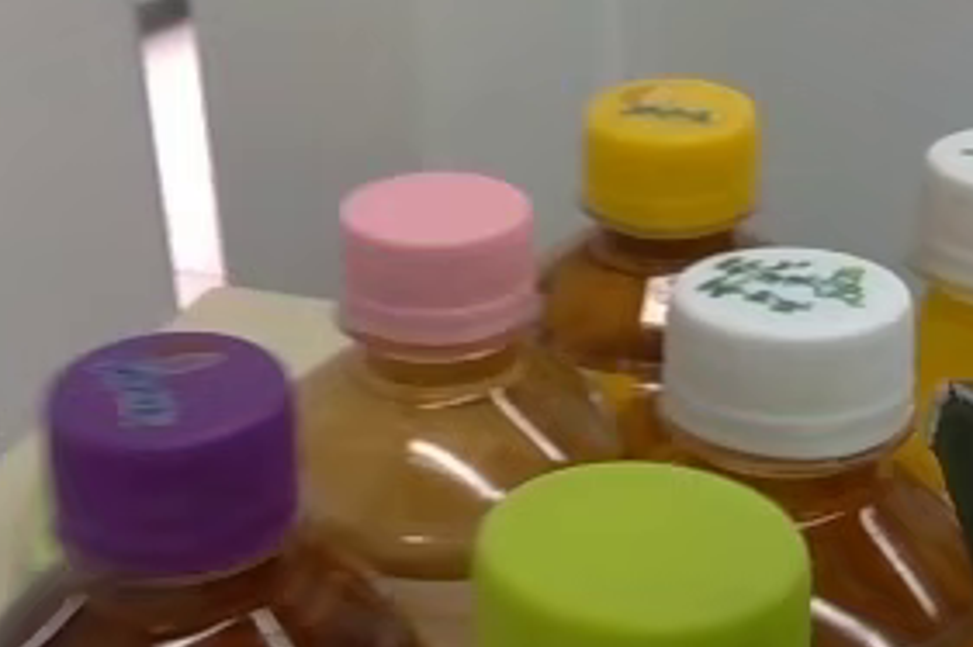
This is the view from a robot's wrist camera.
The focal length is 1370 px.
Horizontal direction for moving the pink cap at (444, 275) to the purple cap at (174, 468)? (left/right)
Left

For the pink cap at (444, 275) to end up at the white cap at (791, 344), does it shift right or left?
Right

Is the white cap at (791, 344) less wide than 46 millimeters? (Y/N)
Y

